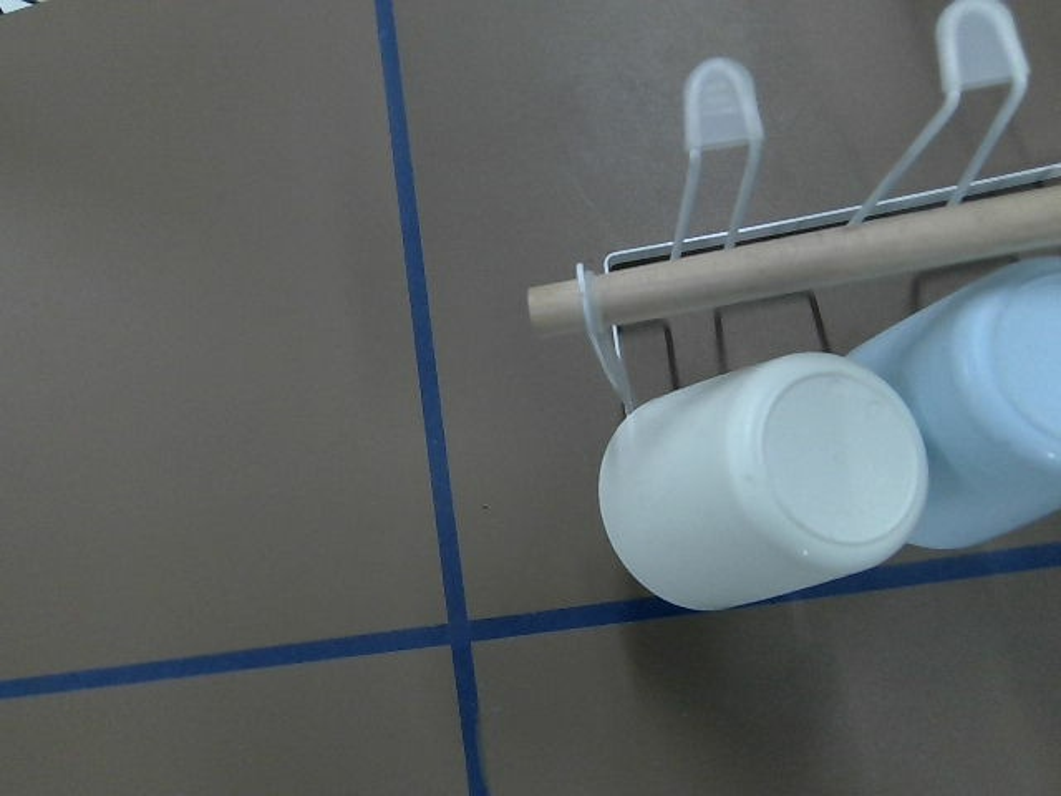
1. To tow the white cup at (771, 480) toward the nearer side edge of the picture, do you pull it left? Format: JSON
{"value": "no"}
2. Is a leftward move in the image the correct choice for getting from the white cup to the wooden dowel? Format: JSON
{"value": "no"}
